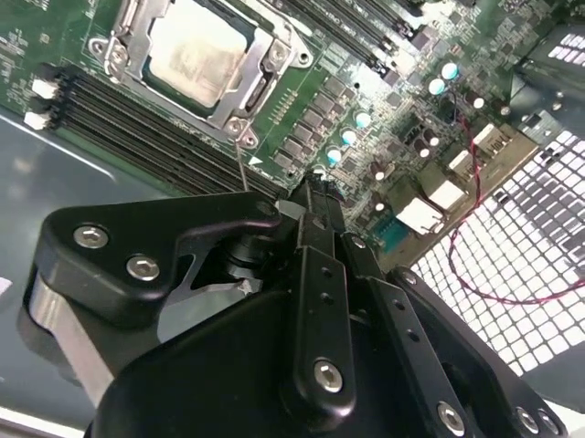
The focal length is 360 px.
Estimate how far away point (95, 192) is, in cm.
20.7
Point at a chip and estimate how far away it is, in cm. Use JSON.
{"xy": [196, 50], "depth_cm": 18.2}
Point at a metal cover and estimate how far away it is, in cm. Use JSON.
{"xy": [260, 74], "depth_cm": 19.0}
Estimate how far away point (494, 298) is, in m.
0.157
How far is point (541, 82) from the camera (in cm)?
17.6
